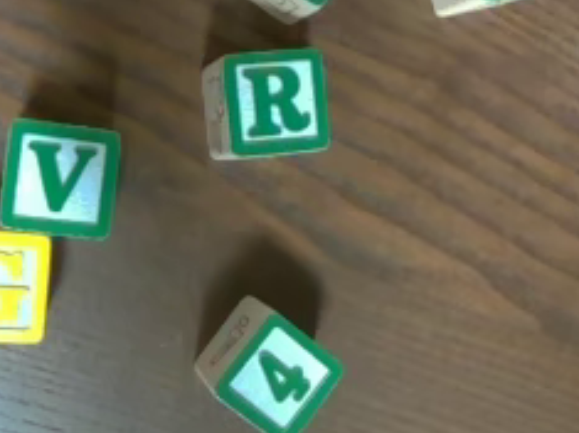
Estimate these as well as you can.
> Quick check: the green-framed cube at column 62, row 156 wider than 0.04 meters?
nope
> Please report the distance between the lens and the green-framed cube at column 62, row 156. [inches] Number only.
9
